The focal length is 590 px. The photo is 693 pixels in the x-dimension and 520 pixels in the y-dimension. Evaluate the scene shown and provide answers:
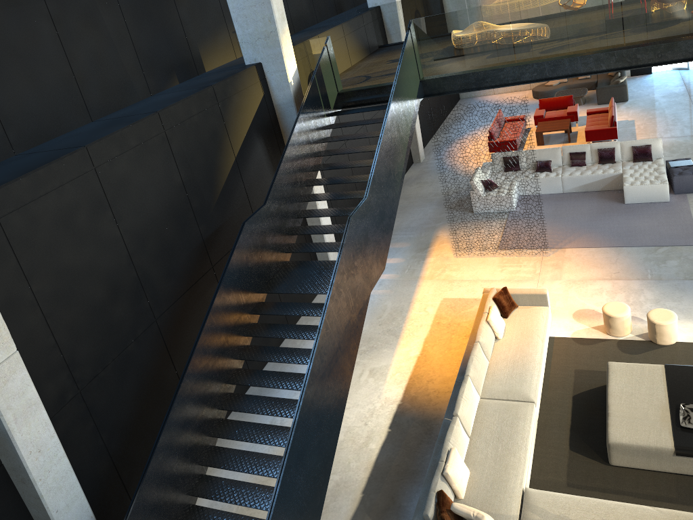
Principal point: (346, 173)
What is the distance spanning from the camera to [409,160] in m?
18.1

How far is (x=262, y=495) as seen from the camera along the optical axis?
7.02 metres

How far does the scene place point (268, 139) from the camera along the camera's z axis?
36.4 feet

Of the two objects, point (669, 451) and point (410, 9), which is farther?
point (410, 9)

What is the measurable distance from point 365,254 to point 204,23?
6167mm

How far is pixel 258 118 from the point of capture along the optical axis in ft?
35.6

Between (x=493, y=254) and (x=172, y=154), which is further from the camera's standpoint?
(x=493, y=254)

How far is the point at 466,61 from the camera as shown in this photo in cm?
1844

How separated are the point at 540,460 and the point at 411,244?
6.48 m

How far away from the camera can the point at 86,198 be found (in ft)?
24.0

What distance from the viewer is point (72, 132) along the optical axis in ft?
28.2

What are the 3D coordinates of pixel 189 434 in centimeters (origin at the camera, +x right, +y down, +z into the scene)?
(-194, 324, 737)

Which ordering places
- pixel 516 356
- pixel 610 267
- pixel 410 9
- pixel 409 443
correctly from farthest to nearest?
1. pixel 410 9
2. pixel 610 267
3. pixel 516 356
4. pixel 409 443

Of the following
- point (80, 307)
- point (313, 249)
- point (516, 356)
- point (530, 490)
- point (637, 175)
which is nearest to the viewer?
point (530, 490)

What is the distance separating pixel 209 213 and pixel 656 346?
275 inches

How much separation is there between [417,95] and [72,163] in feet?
20.2

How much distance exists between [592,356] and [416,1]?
2537cm

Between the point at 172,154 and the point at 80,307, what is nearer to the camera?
the point at 80,307

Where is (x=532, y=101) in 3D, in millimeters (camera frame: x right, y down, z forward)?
(6784, -2618, 21606)

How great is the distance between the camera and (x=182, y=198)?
8.86 m

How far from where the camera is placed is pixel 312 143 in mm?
10796

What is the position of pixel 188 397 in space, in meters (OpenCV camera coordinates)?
(-1.97, 2.79, 7.40)

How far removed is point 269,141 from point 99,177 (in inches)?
159
